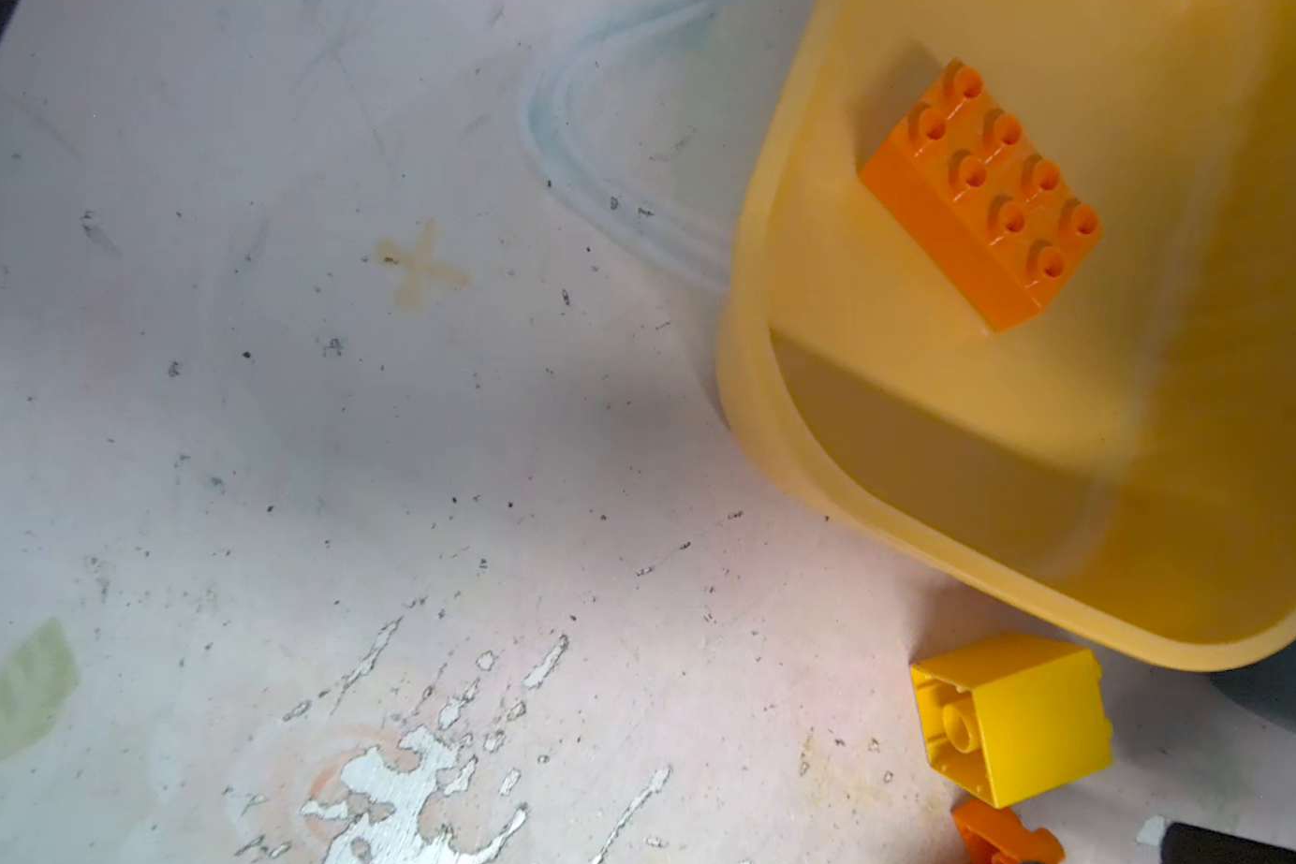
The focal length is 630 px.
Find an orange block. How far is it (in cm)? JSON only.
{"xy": [962, 179], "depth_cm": 17.2}
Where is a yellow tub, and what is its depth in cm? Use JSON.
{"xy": [1130, 460], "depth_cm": 20.5}
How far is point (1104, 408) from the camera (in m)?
0.208
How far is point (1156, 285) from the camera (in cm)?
21.2
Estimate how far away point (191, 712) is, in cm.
15.6
